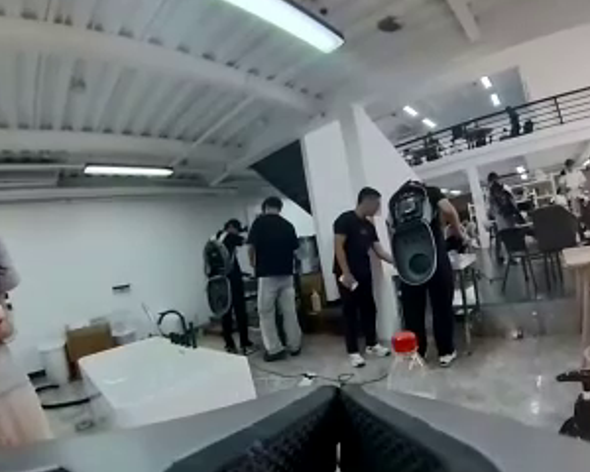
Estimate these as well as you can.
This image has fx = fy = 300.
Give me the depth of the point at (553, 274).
7.9 feet

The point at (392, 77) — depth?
9.4 feet

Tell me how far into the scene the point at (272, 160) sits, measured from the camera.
15.4 feet

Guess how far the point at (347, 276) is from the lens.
8.7 feet

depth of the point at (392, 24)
5.9 feet

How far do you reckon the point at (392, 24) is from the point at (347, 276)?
6.9 feet

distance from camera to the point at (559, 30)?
5.7 feet

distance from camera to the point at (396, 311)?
9.9 feet

